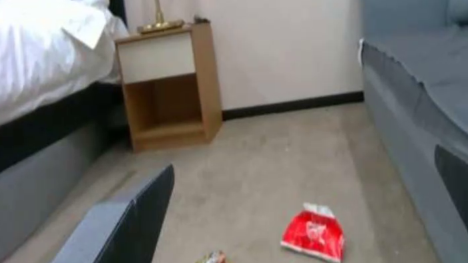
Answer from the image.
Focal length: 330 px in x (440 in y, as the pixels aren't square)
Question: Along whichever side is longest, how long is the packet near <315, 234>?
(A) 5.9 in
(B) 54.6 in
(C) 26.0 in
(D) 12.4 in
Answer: A

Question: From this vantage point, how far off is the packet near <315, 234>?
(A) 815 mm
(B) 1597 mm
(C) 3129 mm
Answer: A

